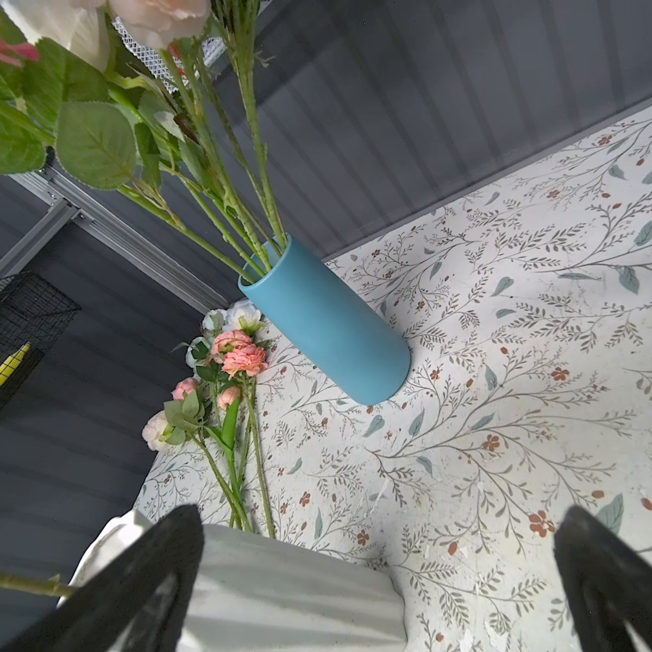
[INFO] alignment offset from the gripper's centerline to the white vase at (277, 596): 6.1 cm left, then 15.6 cm down
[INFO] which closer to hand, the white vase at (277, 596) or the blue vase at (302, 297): the white vase
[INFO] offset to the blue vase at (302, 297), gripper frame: 7.1 cm left, then 5.5 cm down, then 26.4 cm forward
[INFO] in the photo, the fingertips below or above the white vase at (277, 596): above
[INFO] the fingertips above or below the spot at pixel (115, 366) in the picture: below
